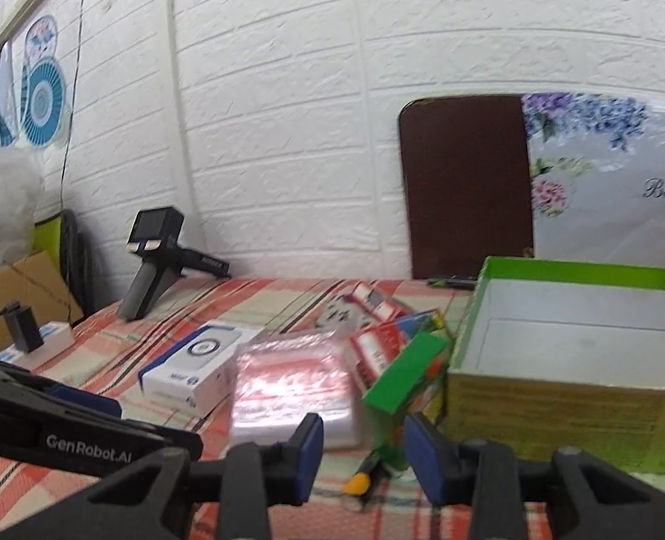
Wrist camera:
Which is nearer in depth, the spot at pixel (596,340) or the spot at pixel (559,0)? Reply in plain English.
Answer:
Looking at the spot at pixel (596,340) and the spot at pixel (559,0), the camera sits closer to the spot at pixel (596,340).
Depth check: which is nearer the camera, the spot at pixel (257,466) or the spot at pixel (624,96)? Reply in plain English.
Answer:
Of the two, the spot at pixel (257,466) and the spot at pixel (624,96), the one nearest the camera is the spot at pixel (257,466).
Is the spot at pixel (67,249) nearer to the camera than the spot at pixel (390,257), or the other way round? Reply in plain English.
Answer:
Weighing the spot at pixel (390,257) against the spot at pixel (67,249) for camera distance, the nearer is the spot at pixel (390,257).
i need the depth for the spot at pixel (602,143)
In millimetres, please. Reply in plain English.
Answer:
Looking through the camera, the spot at pixel (602,143) is about 438 mm away.
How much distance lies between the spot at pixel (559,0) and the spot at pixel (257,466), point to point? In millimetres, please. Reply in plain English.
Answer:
Measured point to point, the spot at pixel (559,0) and the spot at pixel (257,466) are 603 mm apart.
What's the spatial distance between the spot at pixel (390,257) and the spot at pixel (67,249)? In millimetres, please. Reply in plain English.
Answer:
A string stretched from the spot at pixel (390,257) to the spot at pixel (67,249) would measure 654 mm.
